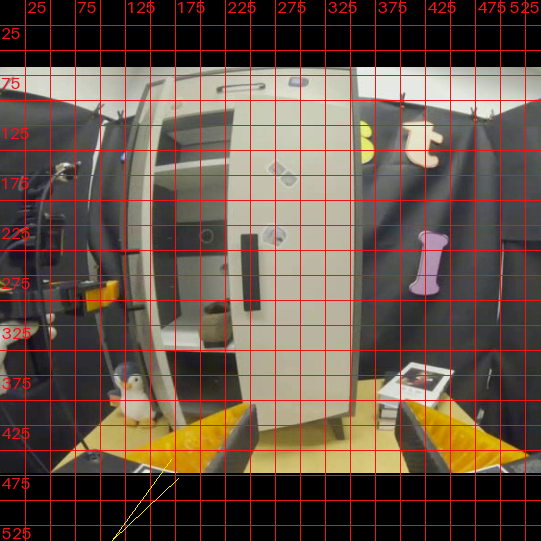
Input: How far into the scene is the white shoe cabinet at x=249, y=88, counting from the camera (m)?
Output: 0.558m
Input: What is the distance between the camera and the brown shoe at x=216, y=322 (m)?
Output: 0.611m
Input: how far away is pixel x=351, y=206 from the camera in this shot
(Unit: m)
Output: 0.565m
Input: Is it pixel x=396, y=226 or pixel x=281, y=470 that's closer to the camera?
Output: Pixel x=281, y=470
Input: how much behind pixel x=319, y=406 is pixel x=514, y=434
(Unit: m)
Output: 0.141m
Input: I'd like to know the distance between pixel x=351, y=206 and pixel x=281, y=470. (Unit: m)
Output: 0.702m
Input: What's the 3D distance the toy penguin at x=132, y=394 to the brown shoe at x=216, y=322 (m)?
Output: 0.395m
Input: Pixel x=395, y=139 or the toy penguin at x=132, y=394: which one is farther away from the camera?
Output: Pixel x=395, y=139
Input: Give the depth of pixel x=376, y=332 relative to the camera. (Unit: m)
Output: 1.112m
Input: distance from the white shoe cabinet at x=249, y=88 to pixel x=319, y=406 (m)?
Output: 0.856m
